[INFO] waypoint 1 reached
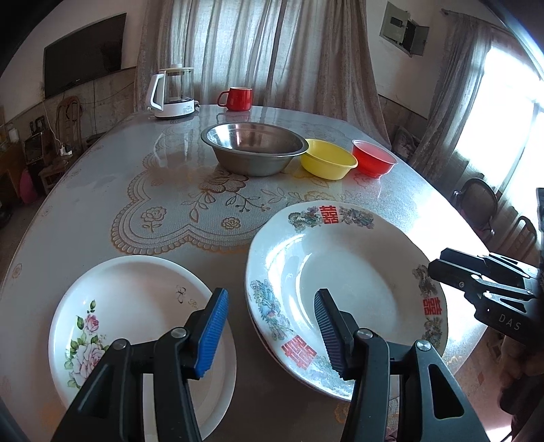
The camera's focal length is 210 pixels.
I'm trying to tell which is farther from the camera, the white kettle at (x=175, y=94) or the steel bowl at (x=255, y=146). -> The white kettle
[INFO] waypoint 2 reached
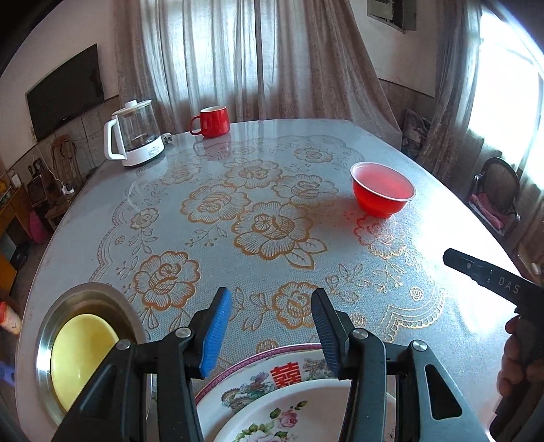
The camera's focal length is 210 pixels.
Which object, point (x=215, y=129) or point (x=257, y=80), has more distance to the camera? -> Point (x=257, y=80)
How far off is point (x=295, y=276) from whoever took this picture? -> 23.1 cm
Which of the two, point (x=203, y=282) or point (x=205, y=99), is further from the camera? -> Point (x=205, y=99)
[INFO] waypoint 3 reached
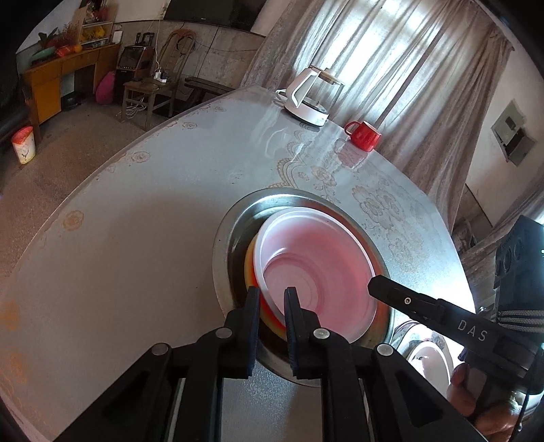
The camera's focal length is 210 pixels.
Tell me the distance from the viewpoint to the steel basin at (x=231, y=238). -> 14.0 cm
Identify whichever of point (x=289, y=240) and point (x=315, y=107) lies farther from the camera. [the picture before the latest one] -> Point (x=315, y=107)
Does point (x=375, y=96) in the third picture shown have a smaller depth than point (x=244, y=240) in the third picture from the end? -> No
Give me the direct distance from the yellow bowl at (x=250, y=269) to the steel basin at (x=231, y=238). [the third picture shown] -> 2.5 cm
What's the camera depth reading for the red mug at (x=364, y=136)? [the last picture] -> 58.1 cm
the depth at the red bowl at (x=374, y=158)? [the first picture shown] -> 36.0 cm
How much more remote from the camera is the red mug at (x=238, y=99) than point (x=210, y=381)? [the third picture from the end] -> 48.1 cm
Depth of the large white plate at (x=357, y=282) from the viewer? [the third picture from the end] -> 19.6 cm
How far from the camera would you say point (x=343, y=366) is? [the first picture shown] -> 6.5 cm
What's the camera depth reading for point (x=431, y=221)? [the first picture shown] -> 33.9 cm
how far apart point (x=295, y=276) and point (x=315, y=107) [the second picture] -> 169.3 cm
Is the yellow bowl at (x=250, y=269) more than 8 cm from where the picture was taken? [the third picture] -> Yes
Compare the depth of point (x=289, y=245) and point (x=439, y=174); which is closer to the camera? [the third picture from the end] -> Point (x=289, y=245)
